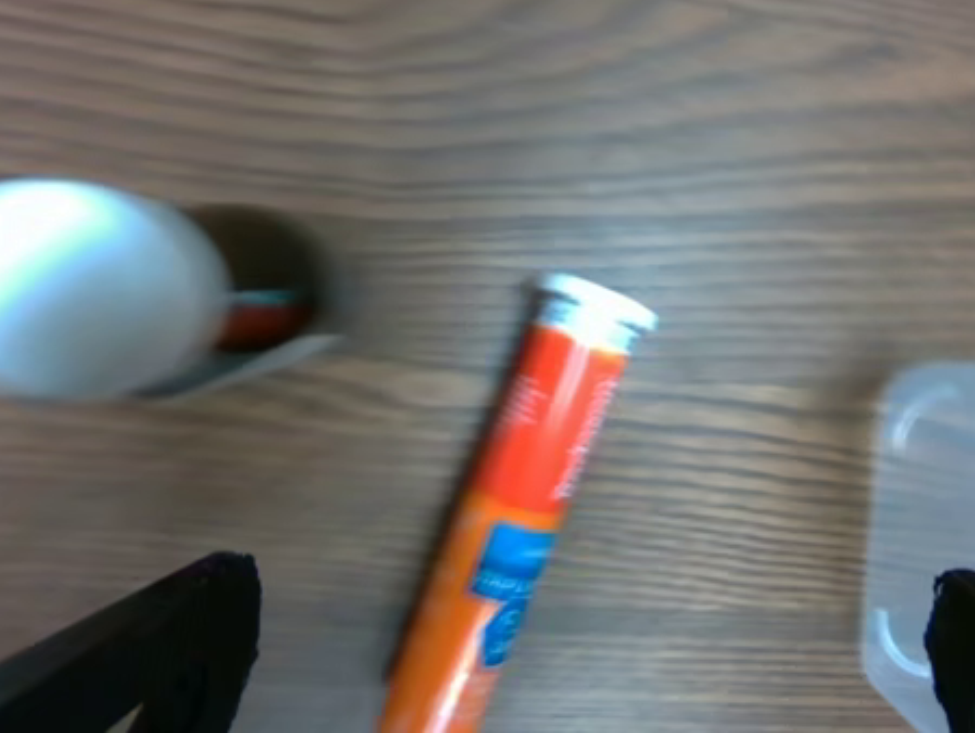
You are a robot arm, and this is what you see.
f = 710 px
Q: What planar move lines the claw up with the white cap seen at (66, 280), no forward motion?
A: 6.9 cm to the left and 3.9 cm up to line up with the white cap seen at (66, 280).
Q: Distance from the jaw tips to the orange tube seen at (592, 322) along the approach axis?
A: 9.9 cm from the fingertips.
